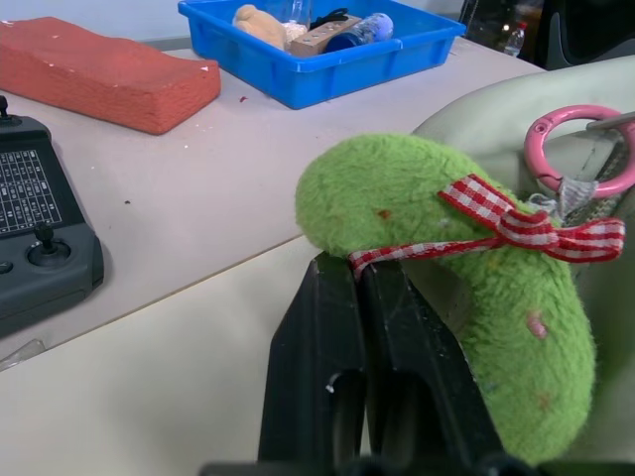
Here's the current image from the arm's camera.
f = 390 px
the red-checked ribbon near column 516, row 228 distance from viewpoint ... 0.07 meters
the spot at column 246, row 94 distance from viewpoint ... 0.46 meters
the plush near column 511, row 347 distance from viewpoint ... 0.08 meters
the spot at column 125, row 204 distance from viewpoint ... 0.29 meters
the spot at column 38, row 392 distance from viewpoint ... 0.19 meters
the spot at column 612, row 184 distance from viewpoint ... 0.09 meters
